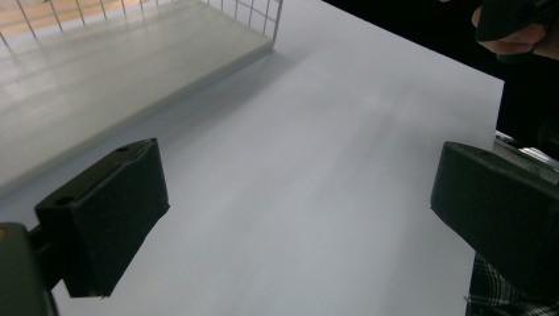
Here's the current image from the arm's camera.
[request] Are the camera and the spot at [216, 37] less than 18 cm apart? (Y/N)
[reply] N
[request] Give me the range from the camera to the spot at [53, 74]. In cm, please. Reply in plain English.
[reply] The z-distance from the camera to the spot at [53, 74] is 26.6 cm.
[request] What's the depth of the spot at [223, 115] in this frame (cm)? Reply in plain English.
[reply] The camera is separated from the spot at [223, 115] by 29.4 cm.
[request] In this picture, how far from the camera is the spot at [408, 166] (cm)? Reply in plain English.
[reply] The depth at the spot at [408, 166] is 30.0 cm.
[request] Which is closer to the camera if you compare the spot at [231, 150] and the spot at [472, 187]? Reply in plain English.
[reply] Of the spot at [231, 150] and the spot at [472, 187], the lower depth value goes to the spot at [472, 187].
